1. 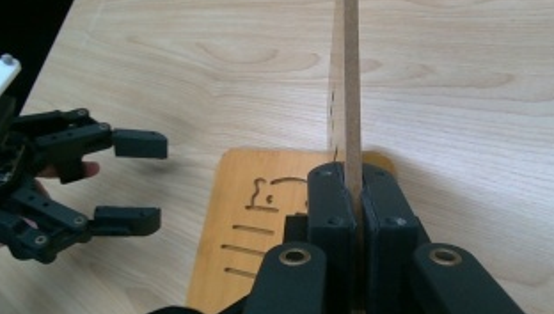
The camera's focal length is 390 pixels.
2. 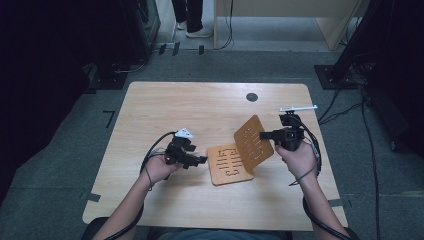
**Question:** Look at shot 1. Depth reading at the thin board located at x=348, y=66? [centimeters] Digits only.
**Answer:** 10

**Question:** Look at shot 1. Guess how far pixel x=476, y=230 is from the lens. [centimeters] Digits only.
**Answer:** 19

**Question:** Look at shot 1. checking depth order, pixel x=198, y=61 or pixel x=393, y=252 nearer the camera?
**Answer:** pixel x=393, y=252

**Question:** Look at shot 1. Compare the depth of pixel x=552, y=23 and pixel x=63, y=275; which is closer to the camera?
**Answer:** pixel x=552, y=23

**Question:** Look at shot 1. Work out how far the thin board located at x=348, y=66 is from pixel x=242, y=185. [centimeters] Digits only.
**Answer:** 20

